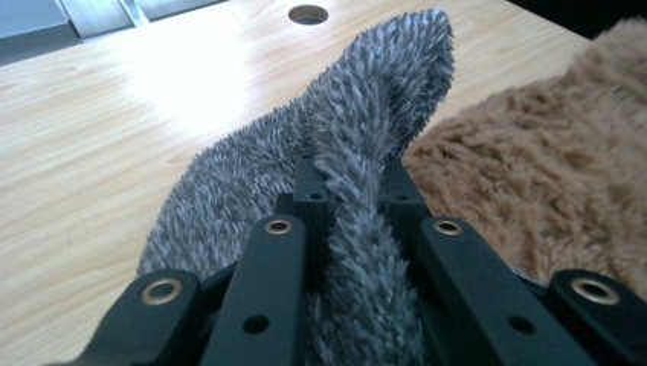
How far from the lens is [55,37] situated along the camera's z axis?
1.439 m

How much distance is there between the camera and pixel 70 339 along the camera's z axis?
0.188m

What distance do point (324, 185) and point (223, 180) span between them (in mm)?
66

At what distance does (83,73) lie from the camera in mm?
328

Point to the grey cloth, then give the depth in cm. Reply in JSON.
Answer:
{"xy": [359, 221], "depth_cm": 8.2}

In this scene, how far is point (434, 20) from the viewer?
12.2 cm

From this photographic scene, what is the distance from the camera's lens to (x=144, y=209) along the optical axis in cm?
23.9

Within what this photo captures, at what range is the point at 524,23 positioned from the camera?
0.411 meters

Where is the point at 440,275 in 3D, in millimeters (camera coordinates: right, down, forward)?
(23, 18, 64)

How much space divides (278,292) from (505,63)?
0.397 m

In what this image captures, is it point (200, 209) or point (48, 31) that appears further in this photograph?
point (48, 31)

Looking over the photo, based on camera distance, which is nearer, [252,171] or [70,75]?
[252,171]

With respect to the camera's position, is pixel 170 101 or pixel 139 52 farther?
pixel 139 52

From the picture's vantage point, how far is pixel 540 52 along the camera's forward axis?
14.72 inches

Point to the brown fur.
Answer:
[550,166]

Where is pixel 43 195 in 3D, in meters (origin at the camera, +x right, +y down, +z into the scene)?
(-0.208, 0.009, 0.244)

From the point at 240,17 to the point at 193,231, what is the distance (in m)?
0.357

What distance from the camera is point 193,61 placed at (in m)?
0.345
